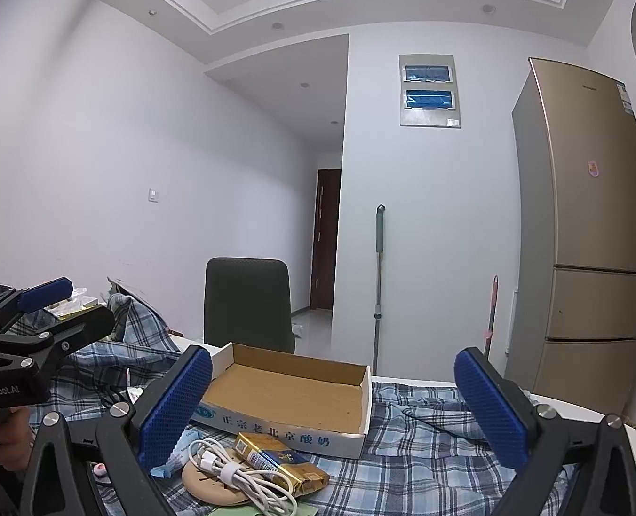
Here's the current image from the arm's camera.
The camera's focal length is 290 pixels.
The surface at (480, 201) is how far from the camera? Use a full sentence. The range from the camera to the surface at (480, 201) is 124.5 cm.
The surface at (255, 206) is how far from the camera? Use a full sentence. The range from the camera to the surface at (255, 206) is 297.9 cm.
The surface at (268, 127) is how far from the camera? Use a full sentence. The range from the camera to the surface at (268, 127) is 303.0 cm.
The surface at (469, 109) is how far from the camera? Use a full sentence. The range from the camera to the surface at (469, 109) is 124.4 cm.
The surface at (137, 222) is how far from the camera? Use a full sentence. The range from the camera to the surface at (137, 222) is 164.9 cm.
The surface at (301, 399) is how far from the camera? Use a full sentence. The range from the camera to the surface at (301, 399) is 39.1 cm.
